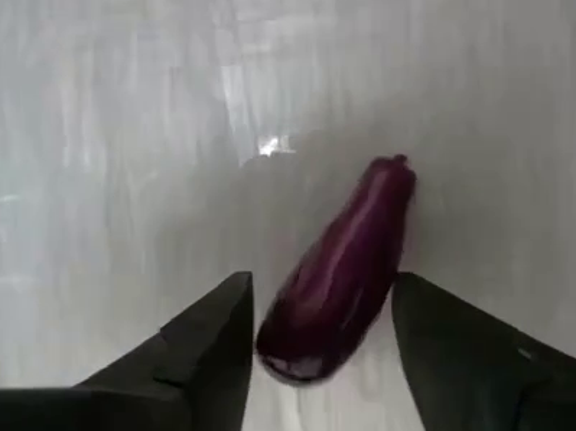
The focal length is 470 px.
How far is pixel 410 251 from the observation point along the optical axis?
121mm

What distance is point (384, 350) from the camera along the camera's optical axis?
0.122m

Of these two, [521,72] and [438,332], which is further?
[521,72]

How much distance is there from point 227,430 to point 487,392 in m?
0.042

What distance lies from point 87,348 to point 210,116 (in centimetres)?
7.4

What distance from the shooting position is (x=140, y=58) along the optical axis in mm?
123

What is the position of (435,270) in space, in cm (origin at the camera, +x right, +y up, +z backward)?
(3.8, -1.4, -12.1)

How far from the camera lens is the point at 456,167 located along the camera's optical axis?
119 millimetres

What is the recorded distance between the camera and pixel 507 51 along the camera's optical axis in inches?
4.55

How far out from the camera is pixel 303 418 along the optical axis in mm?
128

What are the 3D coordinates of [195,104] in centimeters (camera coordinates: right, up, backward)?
(-2.5, 2.9, -12.3)

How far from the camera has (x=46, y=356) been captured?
13.3cm

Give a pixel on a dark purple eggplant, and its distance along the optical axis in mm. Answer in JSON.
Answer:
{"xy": [341, 276], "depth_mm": 98}

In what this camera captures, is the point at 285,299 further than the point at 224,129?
No

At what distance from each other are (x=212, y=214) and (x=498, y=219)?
74mm

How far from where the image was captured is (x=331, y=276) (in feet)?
0.321

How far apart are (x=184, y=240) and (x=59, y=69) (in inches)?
2.26

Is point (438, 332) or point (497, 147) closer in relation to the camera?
point (438, 332)
